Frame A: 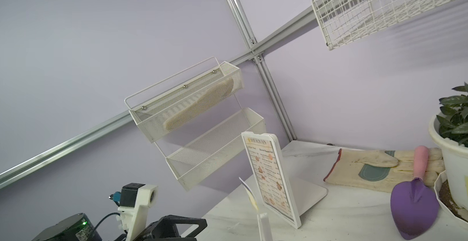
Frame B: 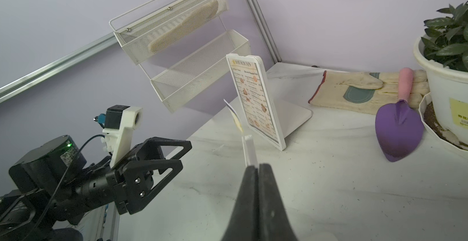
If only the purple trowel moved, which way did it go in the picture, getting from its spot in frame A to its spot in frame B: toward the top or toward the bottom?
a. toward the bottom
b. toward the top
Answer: b
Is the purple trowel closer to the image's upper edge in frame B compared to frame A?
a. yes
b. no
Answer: a
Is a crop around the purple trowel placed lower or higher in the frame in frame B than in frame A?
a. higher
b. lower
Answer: a
